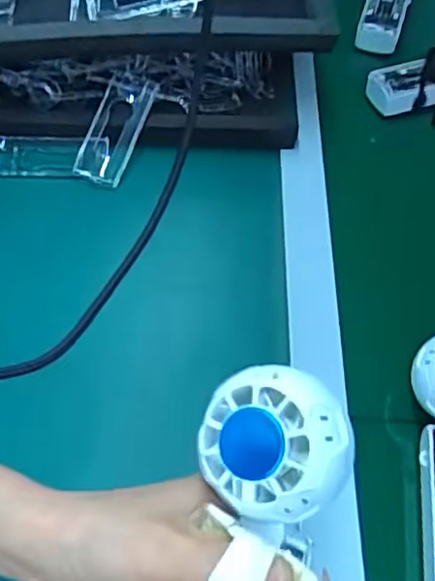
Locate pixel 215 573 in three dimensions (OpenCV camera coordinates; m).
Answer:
(-0.001, 0.105, 0.231)

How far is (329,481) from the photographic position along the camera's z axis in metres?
0.242

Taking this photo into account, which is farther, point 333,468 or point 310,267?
point 310,267

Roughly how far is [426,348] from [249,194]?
0.735 ft

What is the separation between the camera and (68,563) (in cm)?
24.6

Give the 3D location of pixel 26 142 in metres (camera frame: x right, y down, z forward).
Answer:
(-0.179, -0.139, 0.578)

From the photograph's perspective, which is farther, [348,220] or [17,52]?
[348,220]

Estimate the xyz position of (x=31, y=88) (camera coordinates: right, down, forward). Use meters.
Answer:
(-0.175, -0.189, 0.581)

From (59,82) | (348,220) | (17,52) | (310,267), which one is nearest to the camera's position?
(17,52)

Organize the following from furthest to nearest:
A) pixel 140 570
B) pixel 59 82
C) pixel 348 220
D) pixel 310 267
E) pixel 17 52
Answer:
pixel 348 220
pixel 310 267
pixel 59 82
pixel 17 52
pixel 140 570

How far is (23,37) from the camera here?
527 millimetres

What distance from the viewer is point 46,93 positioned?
0.574 meters

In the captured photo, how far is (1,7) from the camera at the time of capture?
1.824 ft

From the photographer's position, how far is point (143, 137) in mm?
574

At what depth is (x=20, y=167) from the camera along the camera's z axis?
1.867ft

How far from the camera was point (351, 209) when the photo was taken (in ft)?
2.549

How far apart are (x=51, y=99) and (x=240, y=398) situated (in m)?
0.427

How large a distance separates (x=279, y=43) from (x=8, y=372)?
40.3 cm

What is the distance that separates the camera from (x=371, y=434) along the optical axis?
1.508 feet

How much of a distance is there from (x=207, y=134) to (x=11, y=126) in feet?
0.601

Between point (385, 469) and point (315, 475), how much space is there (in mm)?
245

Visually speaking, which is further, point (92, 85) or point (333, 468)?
point (92, 85)

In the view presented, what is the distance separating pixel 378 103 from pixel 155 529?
1.674ft
